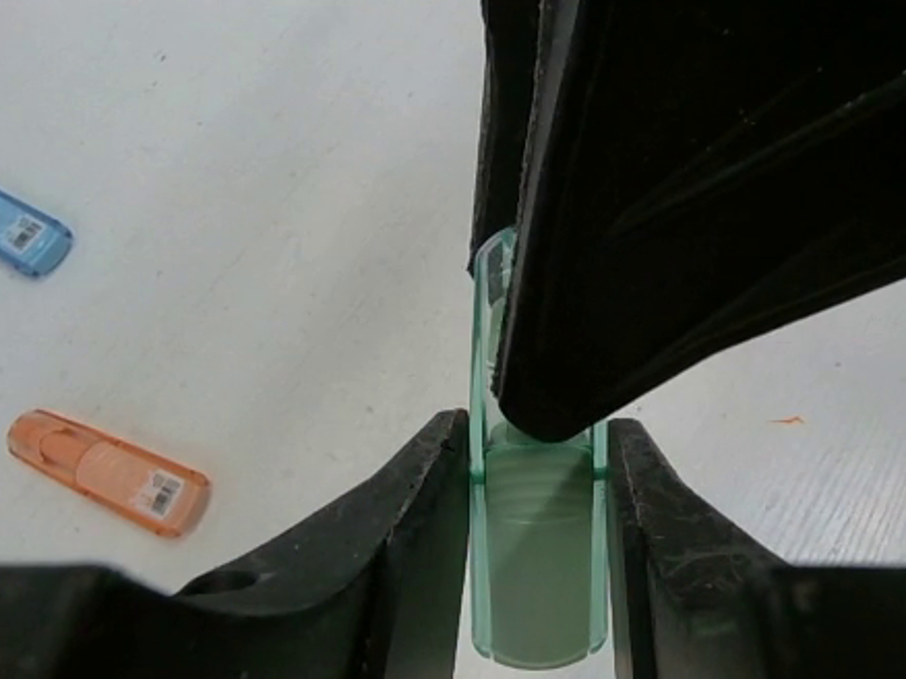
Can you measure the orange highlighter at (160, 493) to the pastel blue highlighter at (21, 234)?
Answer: 5.4 inches.
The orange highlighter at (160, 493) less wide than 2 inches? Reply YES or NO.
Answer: YES.
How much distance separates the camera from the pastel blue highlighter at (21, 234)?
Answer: 13.7 inches.
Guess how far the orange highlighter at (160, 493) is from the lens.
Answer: 12.2 inches.
